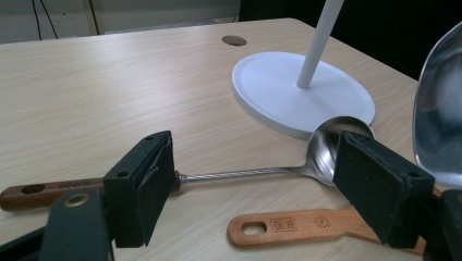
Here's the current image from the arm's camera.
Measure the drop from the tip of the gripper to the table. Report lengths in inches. 4.1 inches
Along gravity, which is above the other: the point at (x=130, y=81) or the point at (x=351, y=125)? the point at (x=351, y=125)
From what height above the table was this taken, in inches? 7.3 inches
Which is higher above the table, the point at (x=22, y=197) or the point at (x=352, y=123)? the point at (x=352, y=123)
